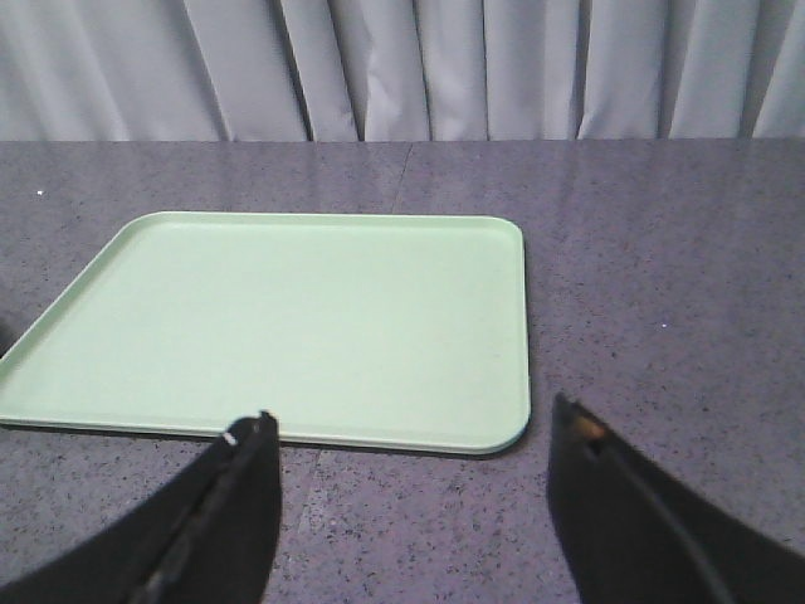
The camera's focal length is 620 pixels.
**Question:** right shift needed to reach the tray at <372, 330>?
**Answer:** No.

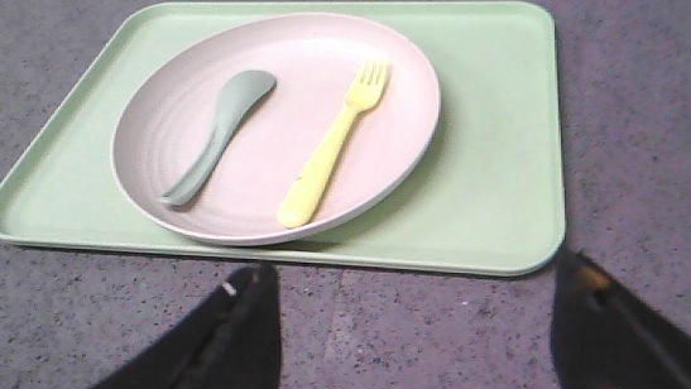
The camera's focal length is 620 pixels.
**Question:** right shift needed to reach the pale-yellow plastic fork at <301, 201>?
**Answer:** No.

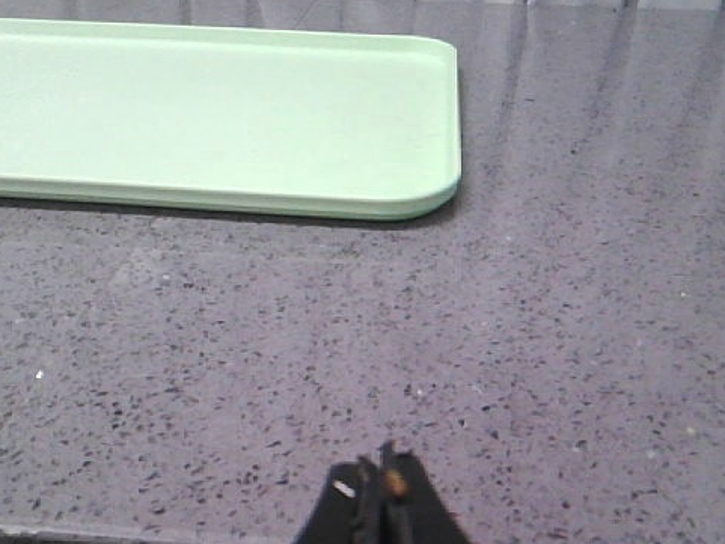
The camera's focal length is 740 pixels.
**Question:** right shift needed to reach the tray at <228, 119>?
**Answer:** No.

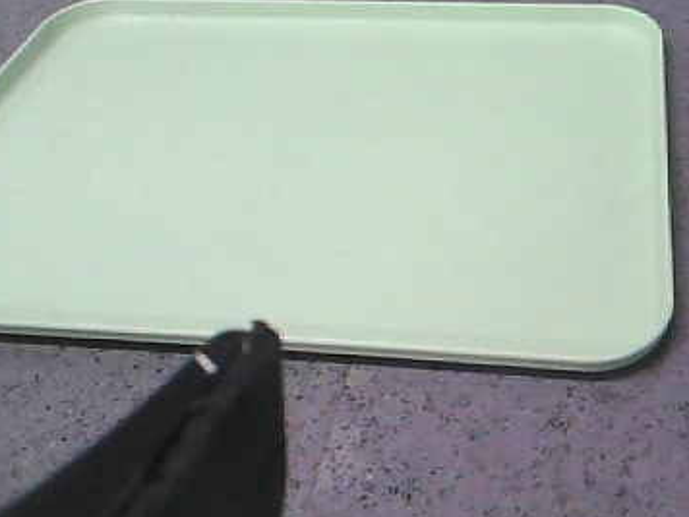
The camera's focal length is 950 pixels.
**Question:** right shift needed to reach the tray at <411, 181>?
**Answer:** No.

